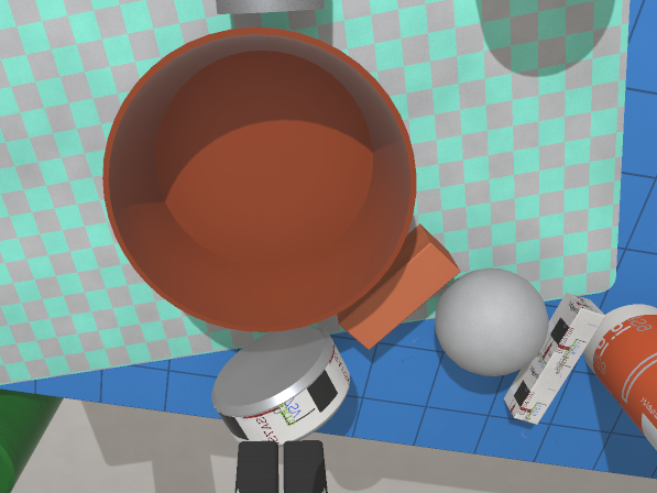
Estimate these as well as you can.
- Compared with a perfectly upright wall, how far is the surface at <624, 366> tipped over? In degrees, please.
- 0 deg.
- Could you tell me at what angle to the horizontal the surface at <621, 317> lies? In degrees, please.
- 90 deg.
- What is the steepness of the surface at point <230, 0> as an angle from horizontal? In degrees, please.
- 43 deg.
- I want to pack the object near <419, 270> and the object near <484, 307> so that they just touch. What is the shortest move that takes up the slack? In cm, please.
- 0.6 centimetres.
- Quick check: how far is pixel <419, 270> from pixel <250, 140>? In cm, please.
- 12.6 centimetres.
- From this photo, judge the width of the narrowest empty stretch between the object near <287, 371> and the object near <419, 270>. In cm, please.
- 0.9 centimetres.
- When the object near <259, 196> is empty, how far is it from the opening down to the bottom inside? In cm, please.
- 6.0 centimetres.
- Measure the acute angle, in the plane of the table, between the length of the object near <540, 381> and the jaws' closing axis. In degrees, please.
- 71 deg.
